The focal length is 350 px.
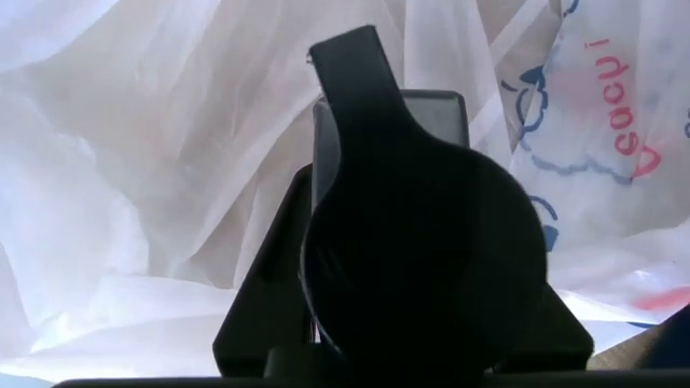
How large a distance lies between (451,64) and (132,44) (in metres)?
0.14

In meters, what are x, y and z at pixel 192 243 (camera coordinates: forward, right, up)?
(0.180, -0.078, -0.026)

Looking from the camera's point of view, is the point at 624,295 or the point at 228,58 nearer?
the point at 624,295

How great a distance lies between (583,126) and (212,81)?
0.18 metres

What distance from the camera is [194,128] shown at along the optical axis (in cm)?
18.3

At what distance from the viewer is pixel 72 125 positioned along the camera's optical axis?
14.2cm

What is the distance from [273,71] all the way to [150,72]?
0.06 meters

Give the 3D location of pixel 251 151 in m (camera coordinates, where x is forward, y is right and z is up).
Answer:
(0.180, -0.047, 0.021)

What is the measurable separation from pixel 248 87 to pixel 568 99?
6.32 inches

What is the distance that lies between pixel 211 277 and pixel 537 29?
20.4cm

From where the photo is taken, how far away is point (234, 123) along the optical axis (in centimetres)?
18.2

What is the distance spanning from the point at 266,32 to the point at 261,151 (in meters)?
0.06

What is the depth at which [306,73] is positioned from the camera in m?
0.18

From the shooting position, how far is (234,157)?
0.18 m

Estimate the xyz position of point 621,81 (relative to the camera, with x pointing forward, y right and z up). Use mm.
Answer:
(163, 130, 52)

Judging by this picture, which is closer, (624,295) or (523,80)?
(624,295)

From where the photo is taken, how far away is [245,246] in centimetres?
17.5

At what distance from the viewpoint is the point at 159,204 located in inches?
7.02

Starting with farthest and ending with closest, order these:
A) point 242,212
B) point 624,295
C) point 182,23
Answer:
point 242,212, point 182,23, point 624,295

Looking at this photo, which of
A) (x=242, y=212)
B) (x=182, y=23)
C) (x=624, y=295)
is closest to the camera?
(x=624, y=295)

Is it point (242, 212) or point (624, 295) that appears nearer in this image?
point (624, 295)

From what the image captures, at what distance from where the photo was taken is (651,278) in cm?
11.9

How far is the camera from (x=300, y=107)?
0.586 feet
